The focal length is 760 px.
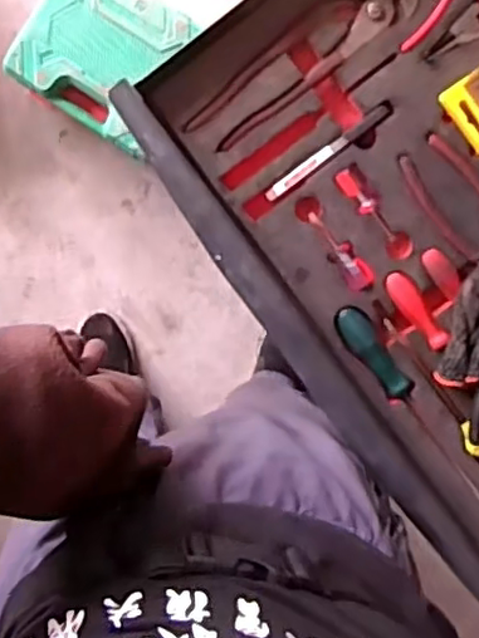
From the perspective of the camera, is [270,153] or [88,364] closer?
[88,364]

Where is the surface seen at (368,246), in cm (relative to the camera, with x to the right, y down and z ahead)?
(11.6, -6.8, 72.3)

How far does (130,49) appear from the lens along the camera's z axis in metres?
1.160

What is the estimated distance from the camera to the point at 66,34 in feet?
3.809

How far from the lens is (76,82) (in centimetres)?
116.2

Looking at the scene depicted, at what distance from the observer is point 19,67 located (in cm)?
116.6

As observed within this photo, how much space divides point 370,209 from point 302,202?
61 millimetres

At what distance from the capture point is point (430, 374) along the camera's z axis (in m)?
0.733

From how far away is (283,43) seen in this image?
27.65 inches

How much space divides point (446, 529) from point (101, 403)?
1.477ft

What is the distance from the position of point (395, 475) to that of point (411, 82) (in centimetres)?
35.4

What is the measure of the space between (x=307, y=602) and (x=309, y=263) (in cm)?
37.2

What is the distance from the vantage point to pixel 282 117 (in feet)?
2.336

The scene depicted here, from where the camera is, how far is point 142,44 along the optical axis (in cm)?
116.1

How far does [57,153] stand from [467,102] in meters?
0.871

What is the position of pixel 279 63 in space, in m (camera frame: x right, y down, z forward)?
(0.035, -0.236, 0.704)

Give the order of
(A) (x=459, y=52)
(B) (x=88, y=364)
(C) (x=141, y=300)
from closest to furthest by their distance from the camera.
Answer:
(B) (x=88, y=364) < (A) (x=459, y=52) < (C) (x=141, y=300)

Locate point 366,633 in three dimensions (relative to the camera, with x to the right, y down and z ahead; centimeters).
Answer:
(6.3, 16.1, 41.1)

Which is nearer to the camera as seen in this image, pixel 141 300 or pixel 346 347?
pixel 346 347

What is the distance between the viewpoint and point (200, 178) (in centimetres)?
68.3

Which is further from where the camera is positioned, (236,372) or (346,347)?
(236,372)

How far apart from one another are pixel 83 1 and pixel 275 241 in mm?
668

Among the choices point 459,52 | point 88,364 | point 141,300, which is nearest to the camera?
point 88,364
